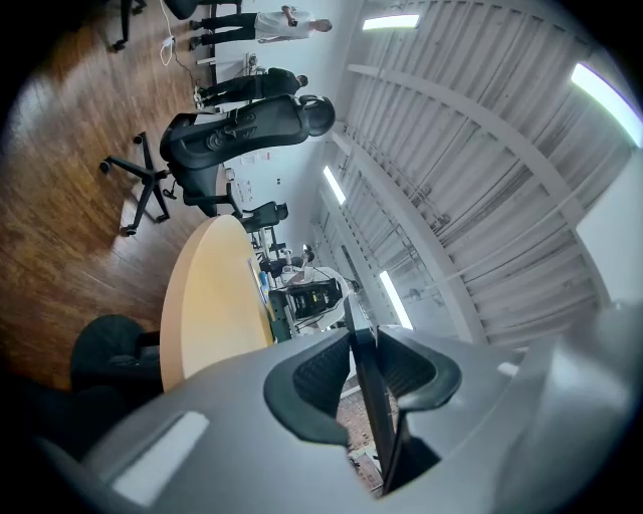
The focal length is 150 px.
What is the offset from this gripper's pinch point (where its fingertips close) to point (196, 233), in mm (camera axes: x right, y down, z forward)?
(-192, -88, 71)

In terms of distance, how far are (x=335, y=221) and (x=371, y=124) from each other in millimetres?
2534

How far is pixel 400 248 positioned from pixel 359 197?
5.189 ft

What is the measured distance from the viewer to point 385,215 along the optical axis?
8.929 ft

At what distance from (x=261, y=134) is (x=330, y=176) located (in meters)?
2.877

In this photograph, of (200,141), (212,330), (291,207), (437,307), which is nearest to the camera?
(212,330)

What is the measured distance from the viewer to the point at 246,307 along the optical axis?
13.00 inches

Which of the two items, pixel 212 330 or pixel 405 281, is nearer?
pixel 212 330

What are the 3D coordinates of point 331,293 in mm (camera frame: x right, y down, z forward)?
(59, 294, 1189)

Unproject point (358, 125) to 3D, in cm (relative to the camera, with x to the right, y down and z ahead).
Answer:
(73.7, -281.6, 260.8)

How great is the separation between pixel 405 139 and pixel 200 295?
287.2 centimetres

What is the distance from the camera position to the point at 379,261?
10.505ft

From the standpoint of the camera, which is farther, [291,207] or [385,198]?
[291,207]

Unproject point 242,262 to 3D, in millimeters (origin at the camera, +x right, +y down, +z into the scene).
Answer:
(-231, 16, 401)

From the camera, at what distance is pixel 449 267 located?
5.407ft

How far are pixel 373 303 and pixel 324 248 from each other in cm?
239.8

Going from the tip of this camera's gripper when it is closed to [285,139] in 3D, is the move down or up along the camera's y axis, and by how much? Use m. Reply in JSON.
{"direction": "up", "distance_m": 0.535}

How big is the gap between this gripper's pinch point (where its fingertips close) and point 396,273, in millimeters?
3028

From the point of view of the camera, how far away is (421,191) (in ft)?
6.195

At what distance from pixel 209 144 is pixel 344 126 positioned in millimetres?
3745

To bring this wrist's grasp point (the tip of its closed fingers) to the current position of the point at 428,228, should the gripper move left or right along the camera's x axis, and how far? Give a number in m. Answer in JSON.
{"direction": "right", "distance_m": 1.484}

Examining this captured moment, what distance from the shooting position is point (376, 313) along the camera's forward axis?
332.8 centimetres

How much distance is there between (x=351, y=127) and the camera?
283.9 centimetres

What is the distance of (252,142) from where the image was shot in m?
0.503

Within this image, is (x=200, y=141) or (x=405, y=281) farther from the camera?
(x=405, y=281)

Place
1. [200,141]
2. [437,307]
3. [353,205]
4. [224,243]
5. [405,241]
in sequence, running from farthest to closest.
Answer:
[353,205], [405,241], [437,307], [200,141], [224,243]

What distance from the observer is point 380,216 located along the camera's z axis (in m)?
2.861
